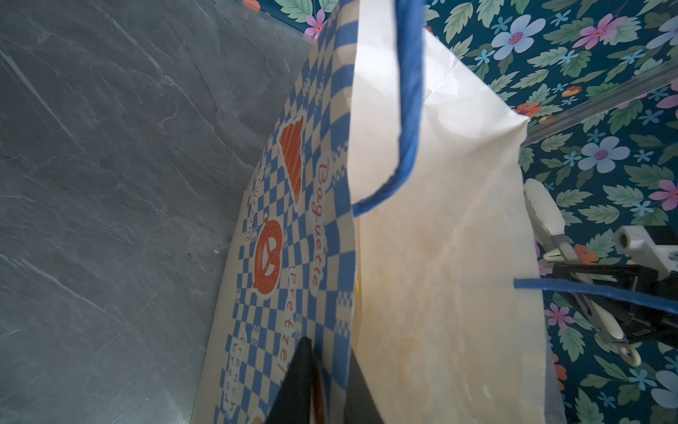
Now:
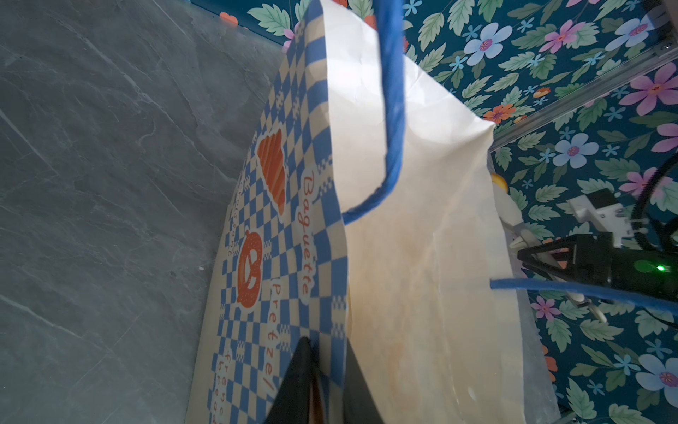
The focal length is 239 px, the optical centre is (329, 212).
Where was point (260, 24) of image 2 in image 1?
[282, 10]
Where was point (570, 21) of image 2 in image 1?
[610, 15]
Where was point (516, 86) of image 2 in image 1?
[544, 83]
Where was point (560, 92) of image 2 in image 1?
[592, 92]
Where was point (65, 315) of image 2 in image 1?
[88, 288]
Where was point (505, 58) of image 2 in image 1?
[535, 53]
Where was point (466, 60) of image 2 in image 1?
[493, 54]
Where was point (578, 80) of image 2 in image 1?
[612, 79]
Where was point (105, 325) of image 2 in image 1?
[124, 300]
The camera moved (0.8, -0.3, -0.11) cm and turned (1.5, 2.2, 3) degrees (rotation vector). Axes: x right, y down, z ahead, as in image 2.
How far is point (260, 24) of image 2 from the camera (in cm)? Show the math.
Match in image 1: (282, 10)
Lens distortion: small, but non-square pixels can throw off triangulation
Depth ≈ 47.4 cm
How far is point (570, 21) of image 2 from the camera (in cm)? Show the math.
Match in image 1: (610, 15)
Lens distortion: small, but non-square pixels can throw off triangulation
Depth ≈ 47.9 cm
